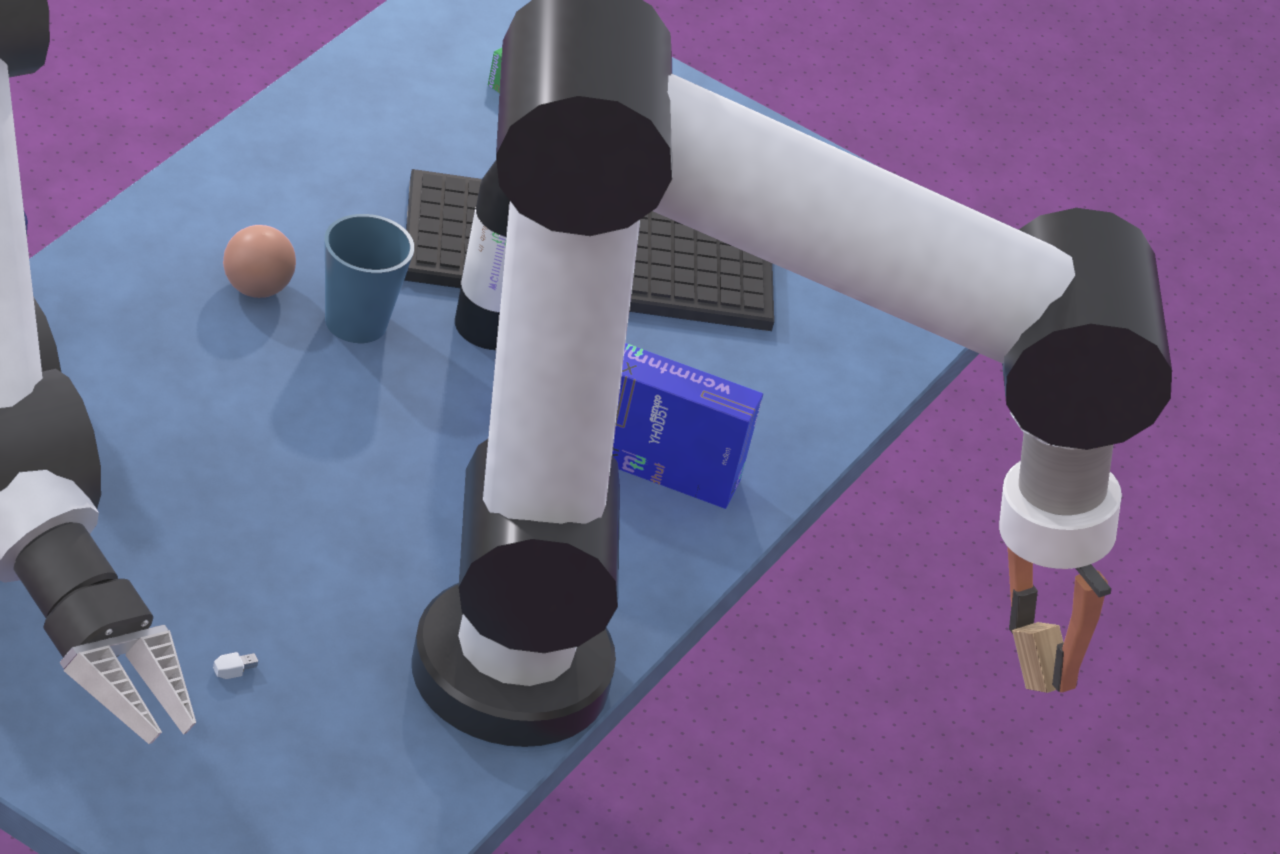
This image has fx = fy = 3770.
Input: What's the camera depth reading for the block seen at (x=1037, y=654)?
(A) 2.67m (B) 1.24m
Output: A
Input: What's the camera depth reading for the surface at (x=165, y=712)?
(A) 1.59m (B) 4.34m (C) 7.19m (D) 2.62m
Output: D
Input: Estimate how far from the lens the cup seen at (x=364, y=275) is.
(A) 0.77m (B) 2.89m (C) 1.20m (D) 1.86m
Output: B
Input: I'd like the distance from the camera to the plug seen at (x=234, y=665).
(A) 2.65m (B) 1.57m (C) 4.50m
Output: A
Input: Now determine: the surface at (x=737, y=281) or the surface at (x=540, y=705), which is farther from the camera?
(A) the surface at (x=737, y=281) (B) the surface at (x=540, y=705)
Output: A
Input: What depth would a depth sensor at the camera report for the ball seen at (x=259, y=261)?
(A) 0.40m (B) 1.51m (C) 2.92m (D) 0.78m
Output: C
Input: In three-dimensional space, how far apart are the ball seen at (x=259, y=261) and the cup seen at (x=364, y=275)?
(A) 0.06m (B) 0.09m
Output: B
